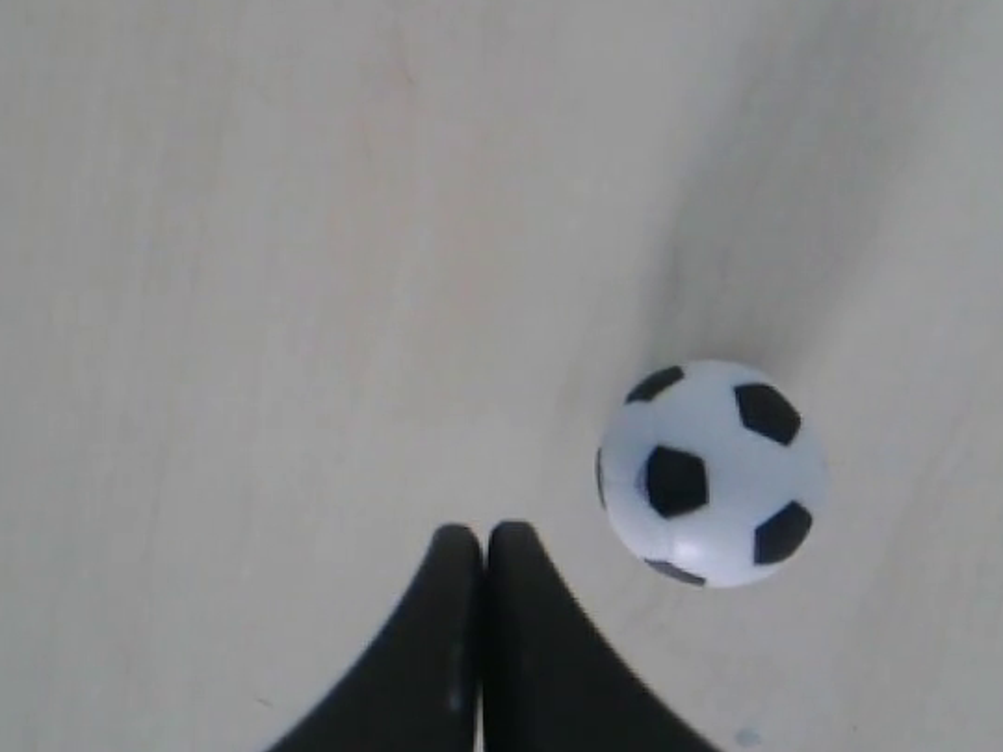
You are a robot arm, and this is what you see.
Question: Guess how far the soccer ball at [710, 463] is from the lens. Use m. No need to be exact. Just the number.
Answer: 0.13

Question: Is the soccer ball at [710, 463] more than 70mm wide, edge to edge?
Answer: no

